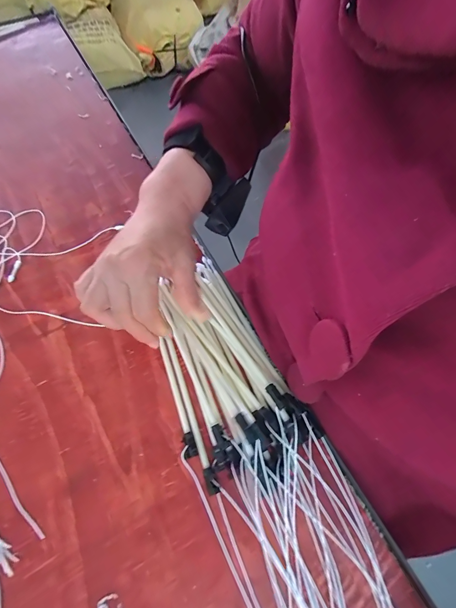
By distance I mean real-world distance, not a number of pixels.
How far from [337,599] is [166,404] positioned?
21.7 centimetres

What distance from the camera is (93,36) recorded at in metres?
1.53

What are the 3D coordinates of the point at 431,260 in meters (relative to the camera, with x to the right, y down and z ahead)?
(0.087, -0.018, 0.133)

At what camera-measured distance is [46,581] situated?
239mm

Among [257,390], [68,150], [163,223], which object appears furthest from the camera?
[68,150]

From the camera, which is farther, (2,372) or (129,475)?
(2,372)

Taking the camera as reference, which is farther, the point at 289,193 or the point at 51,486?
the point at 51,486

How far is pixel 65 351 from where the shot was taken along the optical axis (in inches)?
13.08

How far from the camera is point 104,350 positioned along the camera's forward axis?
33.4cm

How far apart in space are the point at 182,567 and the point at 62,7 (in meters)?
2.32

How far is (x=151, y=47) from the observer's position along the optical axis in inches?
63.65

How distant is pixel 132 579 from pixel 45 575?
75mm

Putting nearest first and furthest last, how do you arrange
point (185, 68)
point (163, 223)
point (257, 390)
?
point (163, 223) → point (257, 390) → point (185, 68)

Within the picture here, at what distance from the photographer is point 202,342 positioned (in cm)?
32.6

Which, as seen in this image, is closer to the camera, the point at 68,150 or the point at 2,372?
the point at 2,372

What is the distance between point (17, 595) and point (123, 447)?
136 millimetres

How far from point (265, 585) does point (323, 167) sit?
0.32m

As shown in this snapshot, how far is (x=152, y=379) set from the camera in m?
0.32

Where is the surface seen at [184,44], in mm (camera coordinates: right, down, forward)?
(-229, -1354, 1690)

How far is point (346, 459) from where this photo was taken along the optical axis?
0.923 ft

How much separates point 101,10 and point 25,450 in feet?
7.08

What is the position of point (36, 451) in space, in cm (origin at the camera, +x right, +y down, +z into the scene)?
(-18.7, 14.6, 28.5)

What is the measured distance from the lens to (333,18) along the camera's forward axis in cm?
16.3
